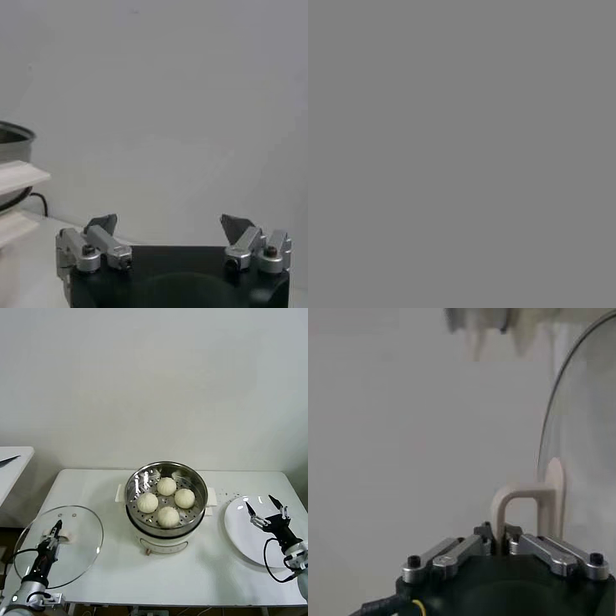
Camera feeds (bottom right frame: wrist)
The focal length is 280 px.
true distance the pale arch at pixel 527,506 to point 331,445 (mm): 465
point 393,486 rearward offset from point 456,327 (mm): 300
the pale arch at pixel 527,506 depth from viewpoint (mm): 636
